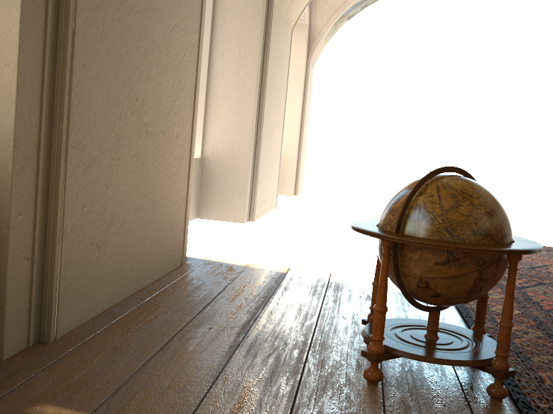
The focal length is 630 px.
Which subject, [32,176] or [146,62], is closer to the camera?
[32,176]

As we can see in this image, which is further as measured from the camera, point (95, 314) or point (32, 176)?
point (95, 314)

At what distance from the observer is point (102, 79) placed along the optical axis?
4.70m

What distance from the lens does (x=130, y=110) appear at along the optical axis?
17.4ft

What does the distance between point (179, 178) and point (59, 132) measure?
2802 mm

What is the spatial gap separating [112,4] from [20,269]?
82.4 inches

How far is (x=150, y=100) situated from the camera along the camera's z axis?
5.76 meters

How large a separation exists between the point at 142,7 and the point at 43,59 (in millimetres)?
1558

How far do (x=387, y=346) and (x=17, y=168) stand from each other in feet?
8.45

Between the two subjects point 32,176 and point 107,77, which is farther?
point 107,77

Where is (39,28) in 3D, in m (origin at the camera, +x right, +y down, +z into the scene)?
(-1.47, -1.11, 3.93)

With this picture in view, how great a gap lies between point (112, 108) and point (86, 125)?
47cm

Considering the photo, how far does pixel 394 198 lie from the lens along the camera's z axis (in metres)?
4.25

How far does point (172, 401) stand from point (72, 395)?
549mm

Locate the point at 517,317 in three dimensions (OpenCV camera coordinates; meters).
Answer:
(2.35, 1.08, 6.09)

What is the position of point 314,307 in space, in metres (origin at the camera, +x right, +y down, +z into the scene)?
(0.35, 0.94, 5.91)

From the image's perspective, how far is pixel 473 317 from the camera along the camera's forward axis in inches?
235

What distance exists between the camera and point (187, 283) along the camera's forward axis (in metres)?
6.41

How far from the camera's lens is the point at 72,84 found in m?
4.22

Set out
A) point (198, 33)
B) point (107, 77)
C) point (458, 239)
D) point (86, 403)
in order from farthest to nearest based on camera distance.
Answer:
point (198, 33) → point (107, 77) → point (458, 239) → point (86, 403)

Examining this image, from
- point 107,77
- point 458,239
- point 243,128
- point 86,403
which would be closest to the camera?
point 86,403

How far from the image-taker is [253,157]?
11.8m

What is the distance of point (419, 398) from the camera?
12.8ft
